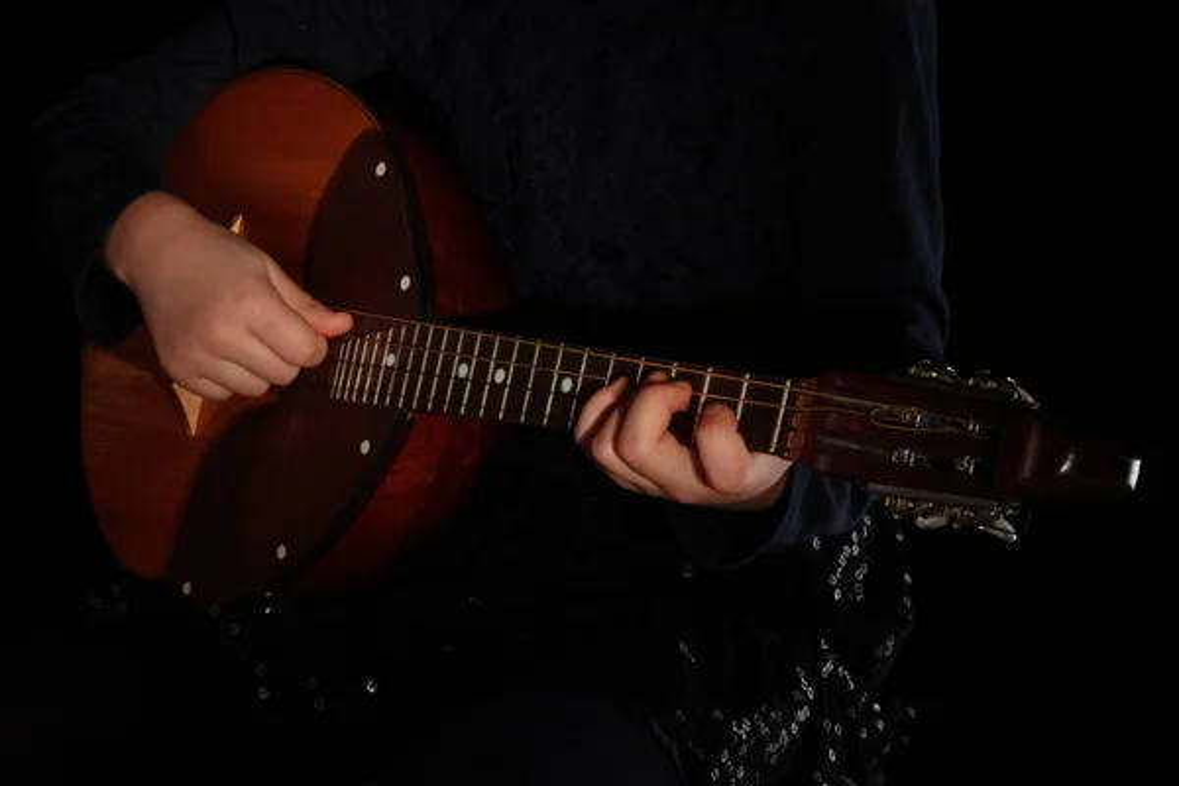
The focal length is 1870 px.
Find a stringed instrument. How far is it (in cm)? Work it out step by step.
Location: (452, 376)
Edge pixels: (91, 352), (1136, 462)
Size in the image = sqrt((1136 - 91)**2 + (462 - 352)**2) = 1051 px
Physical size ~ 62.1 cm
Distance from the camera = focal length * physical size / size in the image = 1870 * 62.1 / 1051 = 110.5 cm
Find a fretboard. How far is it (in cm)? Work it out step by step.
Location: (535, 380)
Edge pixels: (331, 360), (790, 407)
Size in the image = sqrt((790 - 331)**2 + (407 - 360)**2) = 461 px
Physical size ~ 25.0 cm
Distance from the camera = focal length * physical size / size in the image = 1870 * 25.0 / 461 = 101.4 cm
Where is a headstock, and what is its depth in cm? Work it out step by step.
Location: (952, 445)
Edge pixels: (798, 417), (1136, 480)
Size in the image = sqrt((1136 - 798)**2 + (480 - 417)**2) = 344 px
Physical size ~ 15.9 cm
Distance from the camera = focal length * physical size / size in the image = 1870 * 15.9 / 344 = 86.4 cm
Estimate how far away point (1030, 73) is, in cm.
119.6
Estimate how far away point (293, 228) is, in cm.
118.6
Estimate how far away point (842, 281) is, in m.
1.033
